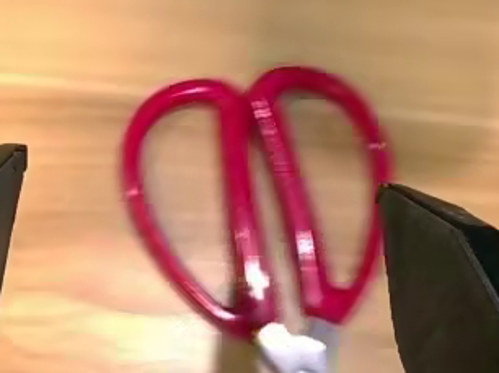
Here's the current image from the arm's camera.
Q1. Please check if the scissors at pixel (251, 114)'s width goes beyond 0.04 meters. Return a boolean.
A1. True

